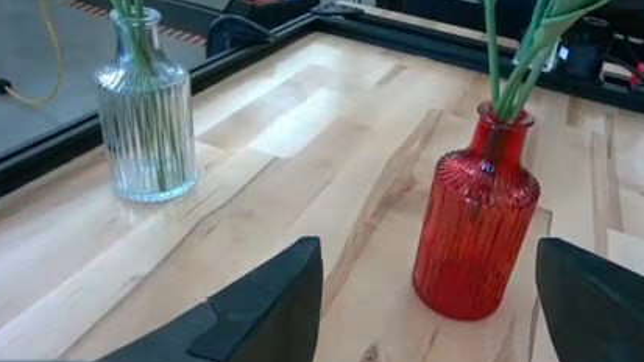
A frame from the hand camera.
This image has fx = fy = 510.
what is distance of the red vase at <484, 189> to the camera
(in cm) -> approx. 26.2 cm
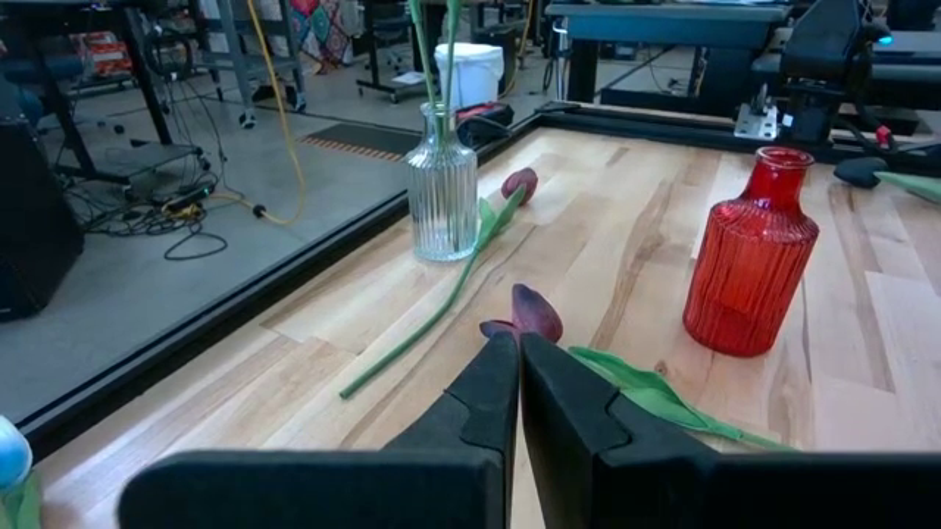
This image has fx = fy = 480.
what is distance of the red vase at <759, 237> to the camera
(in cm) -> approx. 27.5 cm
